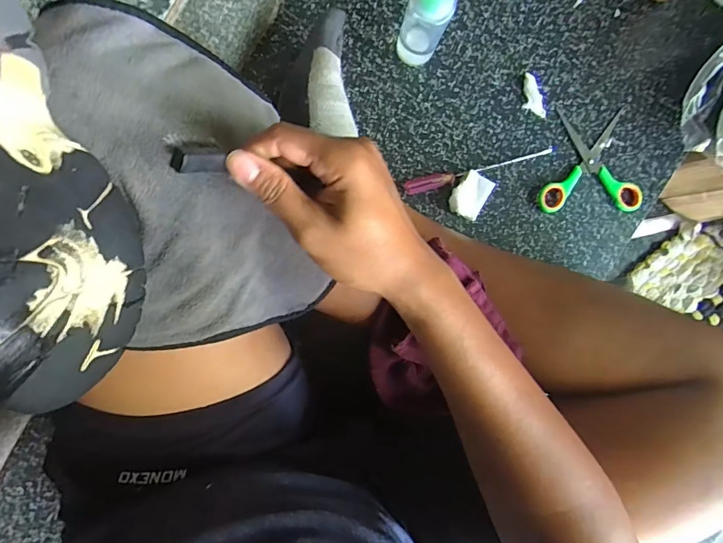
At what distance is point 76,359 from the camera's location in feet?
0.799

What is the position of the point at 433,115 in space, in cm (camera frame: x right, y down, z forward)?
(8.5, -18.4, 53.6)

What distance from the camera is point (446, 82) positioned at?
1.749ft

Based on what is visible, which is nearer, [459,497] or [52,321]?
[52,321]

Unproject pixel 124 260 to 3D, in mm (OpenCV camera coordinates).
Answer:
(-139, -6, 268)

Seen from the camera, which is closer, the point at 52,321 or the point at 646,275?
the point at 52,321

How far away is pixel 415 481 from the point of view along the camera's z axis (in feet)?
1.413

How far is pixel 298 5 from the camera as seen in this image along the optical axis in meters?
0.517

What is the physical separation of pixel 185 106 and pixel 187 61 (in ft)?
0.111

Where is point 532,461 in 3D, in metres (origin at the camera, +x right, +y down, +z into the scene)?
(0.110, 0.123, 0.294)

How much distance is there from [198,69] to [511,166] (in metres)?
0.378

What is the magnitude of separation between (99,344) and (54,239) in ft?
0.205

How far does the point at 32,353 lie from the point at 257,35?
0.422 meters

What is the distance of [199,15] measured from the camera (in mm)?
384

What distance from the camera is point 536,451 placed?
295 mm

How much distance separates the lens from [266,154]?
10.66 inches

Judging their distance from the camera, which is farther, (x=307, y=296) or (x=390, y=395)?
(x=390, y=395)

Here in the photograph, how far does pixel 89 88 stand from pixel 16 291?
0.121 meters

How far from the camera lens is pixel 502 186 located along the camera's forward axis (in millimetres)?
547

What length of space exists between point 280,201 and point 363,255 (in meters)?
0.058

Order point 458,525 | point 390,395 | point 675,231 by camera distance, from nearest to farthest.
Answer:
point 458,525
point 390,395
point 675,231

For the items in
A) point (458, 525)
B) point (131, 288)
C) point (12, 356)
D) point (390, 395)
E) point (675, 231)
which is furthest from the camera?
point (675, 231)

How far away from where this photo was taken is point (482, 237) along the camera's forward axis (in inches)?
21.73
